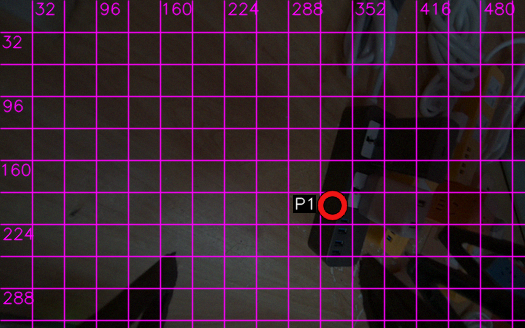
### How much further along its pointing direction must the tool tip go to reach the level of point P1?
8.9 cm.

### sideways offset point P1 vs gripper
7.1 cm right.

